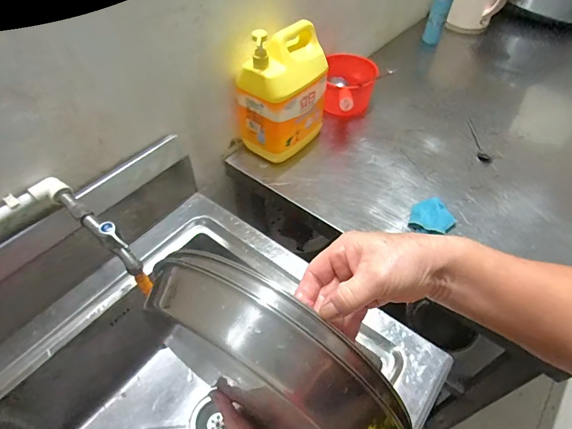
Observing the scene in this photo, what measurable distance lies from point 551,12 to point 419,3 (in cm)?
55.2

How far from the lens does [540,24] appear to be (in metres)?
1.429

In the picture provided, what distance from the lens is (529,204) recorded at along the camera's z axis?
2.618ft

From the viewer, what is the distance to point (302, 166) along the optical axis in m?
0.899

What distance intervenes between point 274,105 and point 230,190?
283mm

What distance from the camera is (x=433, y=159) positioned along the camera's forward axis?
90.8 cm

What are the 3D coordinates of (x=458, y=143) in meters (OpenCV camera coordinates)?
(0.449, -0.186, 0.948)

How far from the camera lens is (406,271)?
291mm

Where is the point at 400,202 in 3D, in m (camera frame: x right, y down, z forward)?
(0.253, -0.026, 0.808)

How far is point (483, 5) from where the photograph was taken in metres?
1.300

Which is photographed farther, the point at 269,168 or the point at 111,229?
the point at 269,168

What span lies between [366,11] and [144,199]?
33.91 inches

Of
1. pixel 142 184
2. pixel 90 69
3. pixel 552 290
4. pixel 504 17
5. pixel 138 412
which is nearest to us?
pixel 552 290

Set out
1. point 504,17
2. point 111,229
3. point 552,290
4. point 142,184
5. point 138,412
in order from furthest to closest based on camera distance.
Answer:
point 504,17 > point 138,412 > point 142,184 > point 111,229 > point 552,290

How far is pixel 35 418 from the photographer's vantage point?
2.295 feet

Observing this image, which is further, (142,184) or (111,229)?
(142,184)

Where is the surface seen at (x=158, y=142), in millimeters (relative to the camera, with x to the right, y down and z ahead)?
(-252, -142, 727)

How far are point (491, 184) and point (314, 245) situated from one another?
471mm

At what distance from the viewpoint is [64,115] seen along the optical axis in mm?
581

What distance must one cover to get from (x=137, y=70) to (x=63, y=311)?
455 millimetres

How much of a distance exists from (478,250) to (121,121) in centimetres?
61.2

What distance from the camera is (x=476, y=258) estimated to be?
30.2 centimetres

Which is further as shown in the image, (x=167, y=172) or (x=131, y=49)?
(x=167, y=172)
